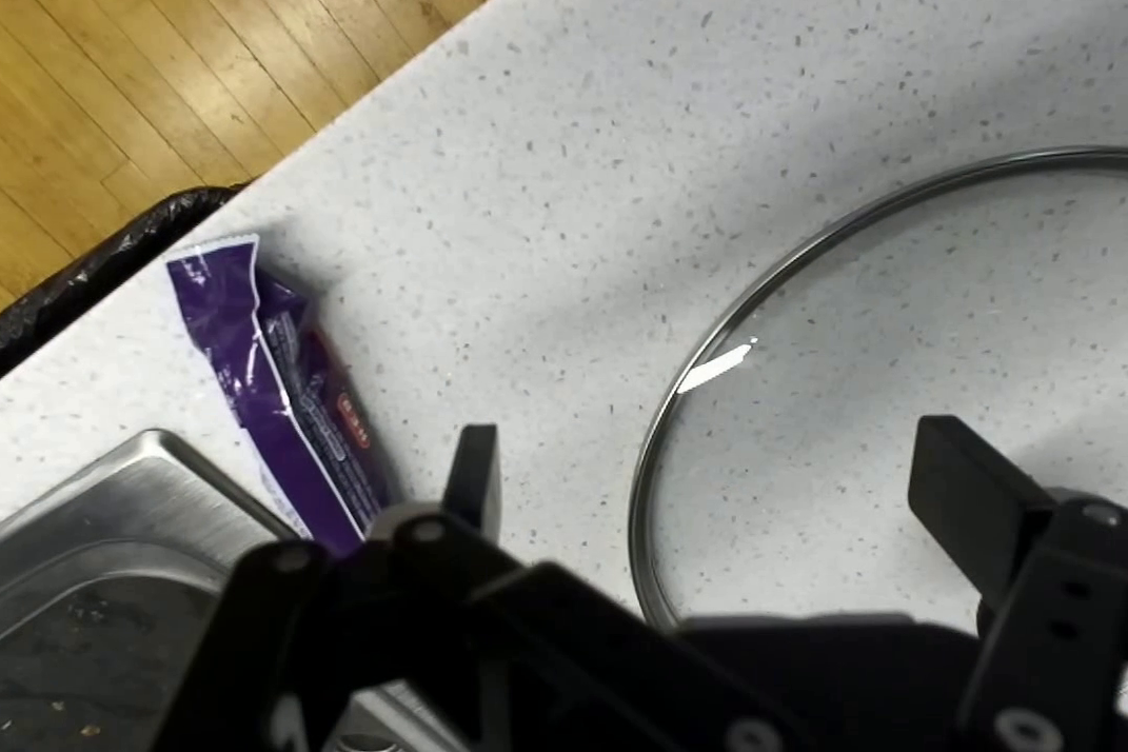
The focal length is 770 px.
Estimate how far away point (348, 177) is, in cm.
24.3
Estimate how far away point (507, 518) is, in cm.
30.7
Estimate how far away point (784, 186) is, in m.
0.25
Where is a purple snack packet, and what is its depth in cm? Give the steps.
Location: (262, 344)
Opposite edges: (237, 417), (339, 364)
Apparent span = sqrt((339 - 237)**2 + (417 - 364)**2) = 115 px
Physical span ~ 3.7 cm
Distance = focal length * physical span / apparent span = 770 * 3.7 / 115 = 24.8 cm
